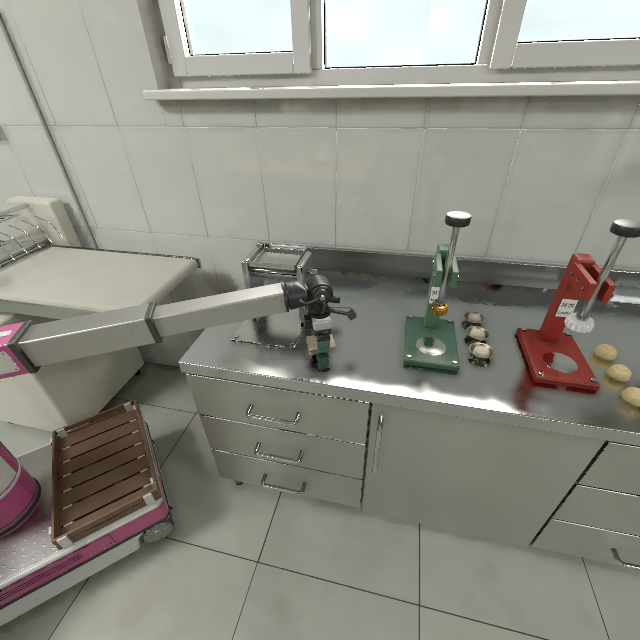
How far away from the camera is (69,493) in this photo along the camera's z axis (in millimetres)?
1296

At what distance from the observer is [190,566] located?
1326 mm

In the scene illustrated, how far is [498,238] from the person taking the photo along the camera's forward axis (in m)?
1.336

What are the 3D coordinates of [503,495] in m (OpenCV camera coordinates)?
(0.582, 0.556, 1.105)

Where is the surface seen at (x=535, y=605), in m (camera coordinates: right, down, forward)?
(0.747, 0.989, 1.208)

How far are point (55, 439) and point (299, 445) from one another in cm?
106.1

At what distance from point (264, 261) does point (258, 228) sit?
428 millimetres

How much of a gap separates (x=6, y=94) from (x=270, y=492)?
2.030 meters

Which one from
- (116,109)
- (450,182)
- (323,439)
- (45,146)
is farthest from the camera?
(45,146)

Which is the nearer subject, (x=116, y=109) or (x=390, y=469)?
(x=390, y=469)

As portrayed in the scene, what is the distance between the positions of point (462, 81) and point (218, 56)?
2.822ft

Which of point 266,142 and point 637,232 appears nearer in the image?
point 637,232

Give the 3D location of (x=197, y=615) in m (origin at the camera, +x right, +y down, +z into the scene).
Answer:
(-0.424, 1.022, 1.205)

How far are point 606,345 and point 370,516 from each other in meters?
1.072

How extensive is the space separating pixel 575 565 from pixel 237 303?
5.124ft

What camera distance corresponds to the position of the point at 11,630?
46.58 inches

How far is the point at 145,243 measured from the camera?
5.684 ft

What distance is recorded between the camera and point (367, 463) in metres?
1.173

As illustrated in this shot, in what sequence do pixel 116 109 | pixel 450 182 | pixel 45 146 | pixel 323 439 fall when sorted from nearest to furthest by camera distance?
pixel 323 439 < pixel 450 182 < pixel 116 109 < pixel 45 146

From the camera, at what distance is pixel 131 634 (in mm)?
1168

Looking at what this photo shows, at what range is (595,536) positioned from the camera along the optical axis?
111.7 cm

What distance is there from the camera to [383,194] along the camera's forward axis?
134.0cm

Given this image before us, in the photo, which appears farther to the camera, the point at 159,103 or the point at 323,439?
the point at 159,103
